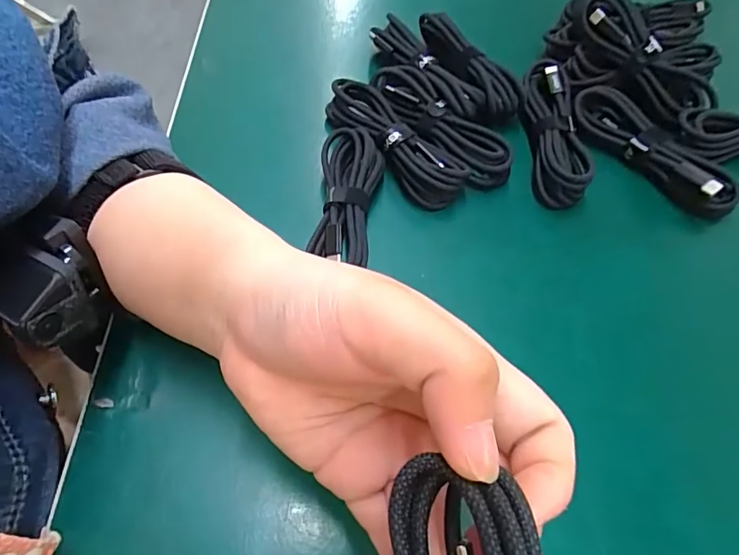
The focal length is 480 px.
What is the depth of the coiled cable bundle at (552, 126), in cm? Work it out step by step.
Endpoints: (544, 59), (567, 209)
Physical span ≈ 10.2 cm
Span in pixels = √((567 − 544)² + (209 − 59)²) = 152 px
Distance from the camera = focal length × physical span / span in pixels = 480 × 10.2 / 152 = 32.2 cm
